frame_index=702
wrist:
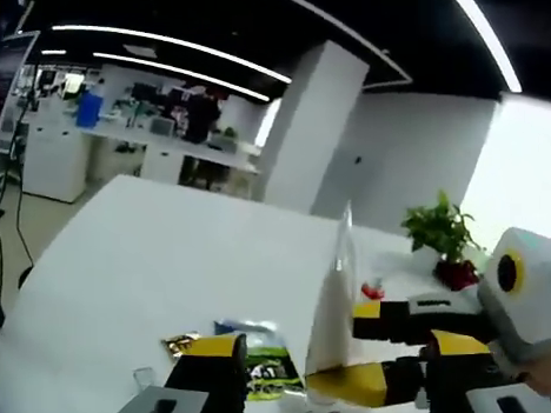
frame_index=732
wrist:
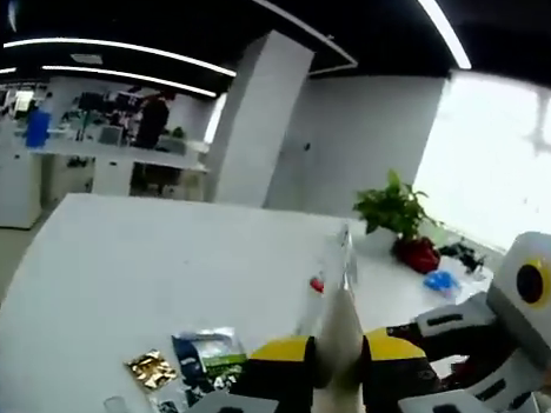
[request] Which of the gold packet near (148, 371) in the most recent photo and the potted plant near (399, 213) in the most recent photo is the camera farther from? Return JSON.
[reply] {"estimate": "potted plant"}
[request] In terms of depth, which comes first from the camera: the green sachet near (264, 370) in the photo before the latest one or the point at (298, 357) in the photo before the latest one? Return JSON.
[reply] {"estimate": "green sachet near (264, 370) in the photo before the latest one"}
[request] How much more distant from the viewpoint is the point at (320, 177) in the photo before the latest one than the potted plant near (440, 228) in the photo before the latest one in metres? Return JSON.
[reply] {"estimate_m": 2.26}
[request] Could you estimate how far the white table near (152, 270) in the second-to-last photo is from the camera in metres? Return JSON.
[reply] {"estimate_m": 0.45}
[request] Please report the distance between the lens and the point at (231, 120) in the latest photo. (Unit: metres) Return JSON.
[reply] {"estimate_m": 2.78}
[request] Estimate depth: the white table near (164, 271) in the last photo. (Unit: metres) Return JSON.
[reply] {"estimate_m": 0.53}
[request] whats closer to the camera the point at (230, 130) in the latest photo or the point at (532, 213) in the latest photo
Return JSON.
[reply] {"estimate": "point at (532, 213) in the latest photo"}
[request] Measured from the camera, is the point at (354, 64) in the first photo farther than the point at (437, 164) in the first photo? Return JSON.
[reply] {"estimate": true}
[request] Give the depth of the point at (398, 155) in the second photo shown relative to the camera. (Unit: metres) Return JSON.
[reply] {"estimate_m": 2.43}
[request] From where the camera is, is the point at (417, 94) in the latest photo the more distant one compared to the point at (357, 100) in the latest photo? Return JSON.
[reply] {"estimate": false}
